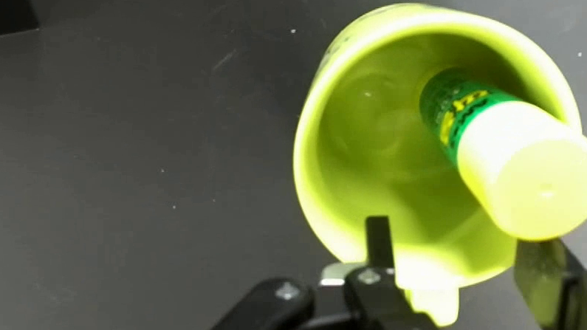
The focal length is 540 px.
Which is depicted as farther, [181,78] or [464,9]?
[181,78]

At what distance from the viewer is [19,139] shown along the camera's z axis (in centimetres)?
27.4

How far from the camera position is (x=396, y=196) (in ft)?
0.760

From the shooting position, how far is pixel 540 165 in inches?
4.96

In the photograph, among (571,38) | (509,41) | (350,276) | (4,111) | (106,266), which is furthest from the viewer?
(106,266)

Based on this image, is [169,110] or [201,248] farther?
[201,248]

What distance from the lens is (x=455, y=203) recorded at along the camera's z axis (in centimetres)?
21.4

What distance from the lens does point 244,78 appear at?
0.253 m

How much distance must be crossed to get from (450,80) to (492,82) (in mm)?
16

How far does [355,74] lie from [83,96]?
0.126 metres

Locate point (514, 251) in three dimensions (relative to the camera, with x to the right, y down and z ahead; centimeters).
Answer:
(7.3, 2.9, 17.1)

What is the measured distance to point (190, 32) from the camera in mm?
249

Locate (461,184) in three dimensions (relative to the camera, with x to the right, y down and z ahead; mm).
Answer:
(71, 8, 221)

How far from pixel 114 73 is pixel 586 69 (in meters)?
0.215

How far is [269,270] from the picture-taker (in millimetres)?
285

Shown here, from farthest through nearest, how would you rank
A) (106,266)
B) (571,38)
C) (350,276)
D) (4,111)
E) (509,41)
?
(106,266) > (4,111) > (571,38) > (509,41) > (350,276)

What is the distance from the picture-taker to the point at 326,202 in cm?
18.8

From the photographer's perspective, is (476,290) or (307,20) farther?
(476,290)

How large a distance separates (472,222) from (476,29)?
0.079 metres

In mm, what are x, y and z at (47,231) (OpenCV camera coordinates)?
(-123, 34, 290)

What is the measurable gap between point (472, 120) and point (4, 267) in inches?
10.11

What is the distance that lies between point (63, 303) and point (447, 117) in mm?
233

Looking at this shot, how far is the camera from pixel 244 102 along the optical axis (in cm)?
25.7
